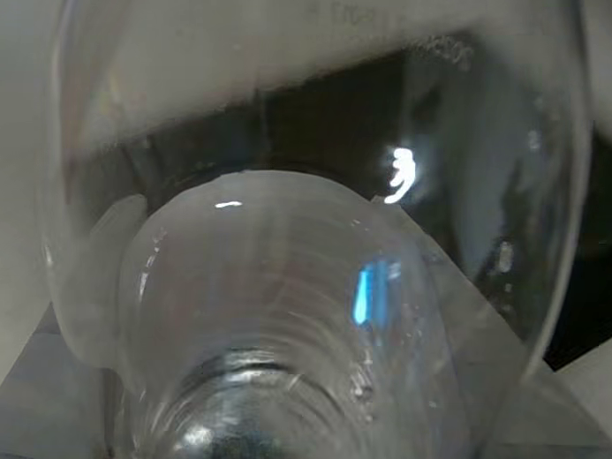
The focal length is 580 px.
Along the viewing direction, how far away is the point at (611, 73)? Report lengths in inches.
In camera coordinates, the point at (611, 73) has a depth of 20.3 in.

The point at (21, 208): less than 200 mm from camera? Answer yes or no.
no

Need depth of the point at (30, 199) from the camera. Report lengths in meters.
Measured from the camera, the point at (30, 199) is 0.352 m away.

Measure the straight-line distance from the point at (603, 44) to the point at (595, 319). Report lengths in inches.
Straight-line distance, the point at (603, 44) to the point at (595, 319): 11.2 in.

